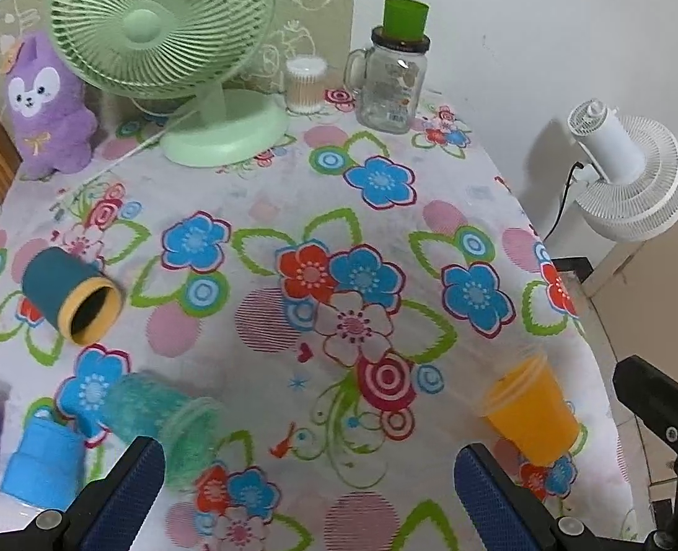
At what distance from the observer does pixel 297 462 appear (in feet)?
0.863

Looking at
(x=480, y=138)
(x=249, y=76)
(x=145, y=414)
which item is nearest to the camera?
(x=145, y=414)

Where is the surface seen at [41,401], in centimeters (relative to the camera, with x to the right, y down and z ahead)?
(-27.8, 10.8, 26.2)

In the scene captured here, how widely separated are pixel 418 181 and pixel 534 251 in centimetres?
16.1

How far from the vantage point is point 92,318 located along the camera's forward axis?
310mm

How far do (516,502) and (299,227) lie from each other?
34.4cm

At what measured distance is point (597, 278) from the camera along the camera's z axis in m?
1.237

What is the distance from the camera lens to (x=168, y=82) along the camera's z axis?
308 millimetres

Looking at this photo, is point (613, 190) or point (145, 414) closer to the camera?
point (145, 414)

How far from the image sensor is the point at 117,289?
305 mm

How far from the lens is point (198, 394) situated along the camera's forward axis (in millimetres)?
285

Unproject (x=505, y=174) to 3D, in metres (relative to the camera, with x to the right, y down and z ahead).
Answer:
(0.396, -0.251, 0.829)

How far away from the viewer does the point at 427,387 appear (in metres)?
0.304

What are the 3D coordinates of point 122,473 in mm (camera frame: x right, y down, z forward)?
(-57, 51, 79)

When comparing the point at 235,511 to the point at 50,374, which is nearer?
the point at 235,511

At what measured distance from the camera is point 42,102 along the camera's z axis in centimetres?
34.7

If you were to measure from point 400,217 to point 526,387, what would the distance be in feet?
0.746

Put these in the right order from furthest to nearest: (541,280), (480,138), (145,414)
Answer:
(480,138), (541,280), (145,414)

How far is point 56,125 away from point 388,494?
569 mm

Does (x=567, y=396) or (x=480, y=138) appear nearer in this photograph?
(x=567, y=396)

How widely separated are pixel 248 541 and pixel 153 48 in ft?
1.353

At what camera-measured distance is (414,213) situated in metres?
0.415

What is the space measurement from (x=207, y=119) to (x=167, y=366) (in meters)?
0.323
